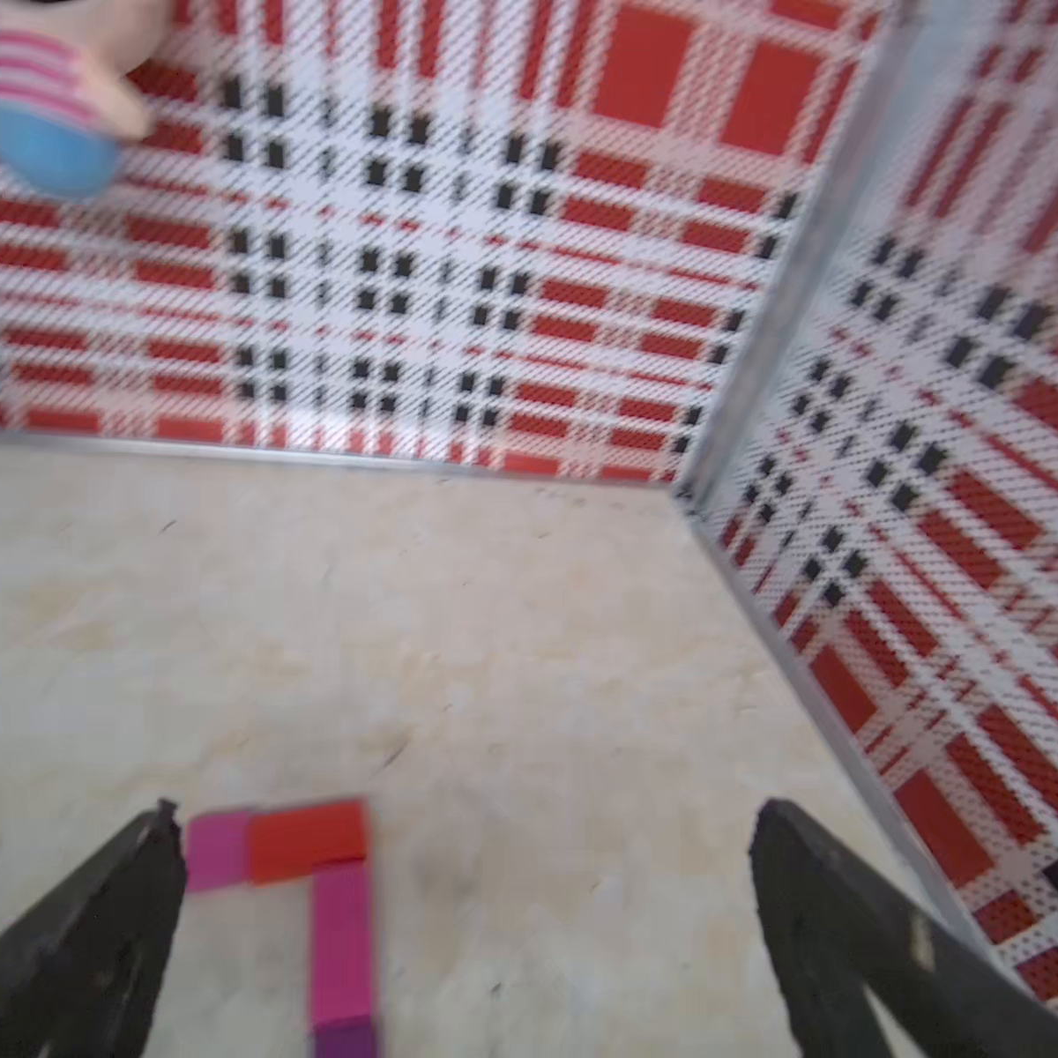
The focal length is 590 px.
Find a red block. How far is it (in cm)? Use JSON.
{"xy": [303, 839], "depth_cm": 31.8}
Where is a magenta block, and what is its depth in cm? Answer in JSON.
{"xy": [220, 828], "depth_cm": 32.3}
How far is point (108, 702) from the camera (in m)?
0.370
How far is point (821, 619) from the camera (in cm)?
55.5
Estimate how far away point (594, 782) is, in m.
0.385
